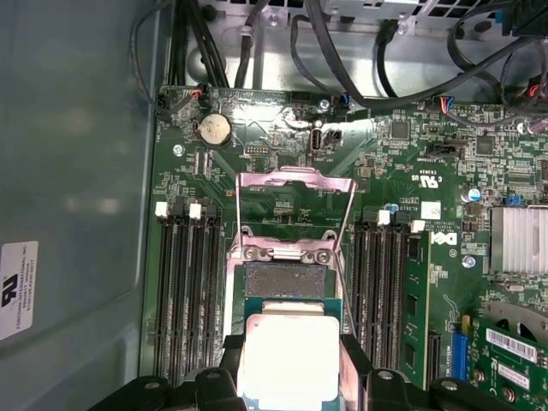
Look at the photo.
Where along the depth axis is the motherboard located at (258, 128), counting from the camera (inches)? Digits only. 9
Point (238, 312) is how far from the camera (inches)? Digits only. 9
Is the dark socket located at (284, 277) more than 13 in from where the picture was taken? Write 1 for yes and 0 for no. 0
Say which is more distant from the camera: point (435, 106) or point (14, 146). point (435, 106)
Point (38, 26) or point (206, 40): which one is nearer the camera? point (38, 26)
